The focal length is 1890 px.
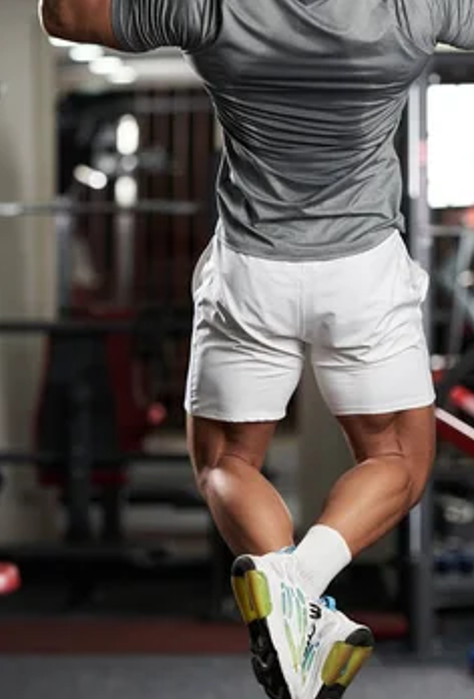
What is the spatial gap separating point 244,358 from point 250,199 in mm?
229

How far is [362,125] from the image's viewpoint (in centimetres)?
266

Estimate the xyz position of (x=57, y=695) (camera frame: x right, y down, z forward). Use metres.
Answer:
(-0.53, 1.03, 5.68)

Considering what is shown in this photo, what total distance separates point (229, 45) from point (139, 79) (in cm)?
769

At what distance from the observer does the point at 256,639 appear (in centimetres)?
256

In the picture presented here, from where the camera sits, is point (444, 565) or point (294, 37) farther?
point (444, 565)

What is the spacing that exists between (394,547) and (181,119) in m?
5.16

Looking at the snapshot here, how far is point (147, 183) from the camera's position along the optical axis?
1211 centimetres

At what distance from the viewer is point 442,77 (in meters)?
6.14

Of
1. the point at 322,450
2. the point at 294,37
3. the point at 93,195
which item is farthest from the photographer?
the point at 93,195

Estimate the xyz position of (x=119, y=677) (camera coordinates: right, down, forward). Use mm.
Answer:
(-363, 1017, 5909)

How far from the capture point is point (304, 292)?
2677 mm

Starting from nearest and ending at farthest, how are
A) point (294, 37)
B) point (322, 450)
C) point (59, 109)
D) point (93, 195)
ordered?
point (294, 37)
point (322, 450)
point (59, 109)
point (93, 195)

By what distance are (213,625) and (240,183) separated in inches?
163

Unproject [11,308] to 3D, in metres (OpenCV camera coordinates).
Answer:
(-0.90, -0.16, 7.53)

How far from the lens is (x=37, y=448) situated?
22.9ft

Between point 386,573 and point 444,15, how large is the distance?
4994mm

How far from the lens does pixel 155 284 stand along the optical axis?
37.0ft

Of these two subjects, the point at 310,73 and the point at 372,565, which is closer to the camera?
the point at 310,73

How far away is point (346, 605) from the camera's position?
22.5 feet

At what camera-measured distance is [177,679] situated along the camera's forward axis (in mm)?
5871

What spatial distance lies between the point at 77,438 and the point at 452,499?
2.11 m
